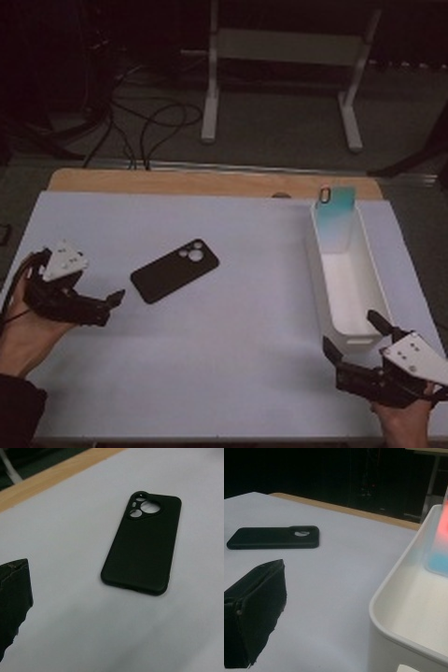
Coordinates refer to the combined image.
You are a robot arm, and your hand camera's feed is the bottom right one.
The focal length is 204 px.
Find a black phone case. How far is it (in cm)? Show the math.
Pixel: (274, 537)
Edge pixels: (230, 538), (318, 536)
Size in pixels = √((318 − 230)² + (538 − 536)²) = 88 px
Physical size ≈ 16.3 cm
Depth = focal length × physical size / size in pixels = 204 × 16.3 / 88 = 37.8 cm
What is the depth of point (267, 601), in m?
0.077
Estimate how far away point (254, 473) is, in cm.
134.9
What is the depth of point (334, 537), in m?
0.414
